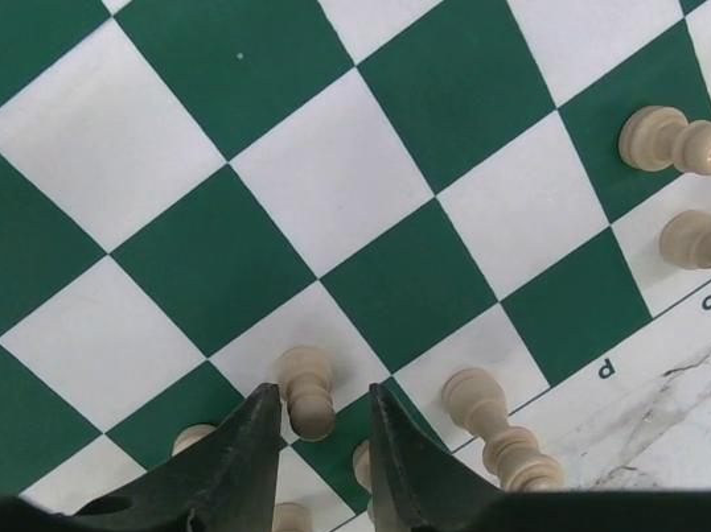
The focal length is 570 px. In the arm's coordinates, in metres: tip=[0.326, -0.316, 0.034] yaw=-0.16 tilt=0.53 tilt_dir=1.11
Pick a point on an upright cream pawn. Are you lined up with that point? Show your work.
Upright cream pawn: pixel (308, 388)
Spot straight below the gripper: (324, 395)
Offset right in the picture: about -0.004 m
Offset up in the picture: about 0.002 m
Picture right, in the arm's axes = (cos(yaw), sin(yaw)) = (cos(-0.16), sin(-0.16)) = (0.987, -0.159)
Picture up, in the arm's axes = (-sin(yaw), cos(yaw)) = (0.159, 0.987)
Move = offset right * picture right + offset up * picture up = -0.004 * (0.987, -0.159) + 0.002 * (0.159, 0.987) = (-0.004, 0.003) m
New position = tip + move = (0.326, -0.316) + (-0.004, 0.003) = (0.322, -0.313) m
Length of the move = sqrt((-0.004)^2 + 0.003^2) = 0.005 m
Lined up (within 0.02 m)? 0.005 < 0.02, so yes
